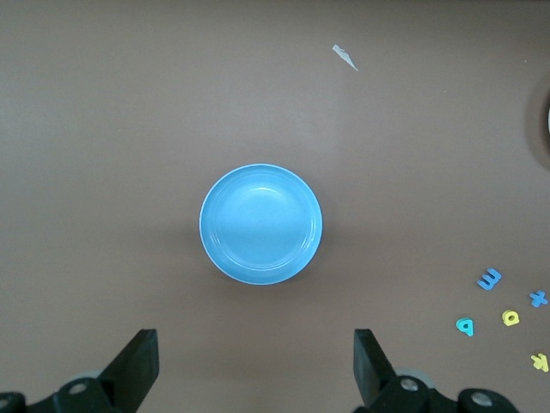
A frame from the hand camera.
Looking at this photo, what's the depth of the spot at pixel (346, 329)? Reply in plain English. The spot at pixel (346, 329) has a depth from the camera of 58.5 cm.
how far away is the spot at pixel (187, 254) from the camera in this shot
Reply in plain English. The distance from the camera to the spot at pixel (187, 254) is 56.2 cm.
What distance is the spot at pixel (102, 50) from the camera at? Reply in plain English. The range from the camera to the spot at pixel (102, 50) is 51.8 cm.
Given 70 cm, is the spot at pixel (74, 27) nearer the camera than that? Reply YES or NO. YES
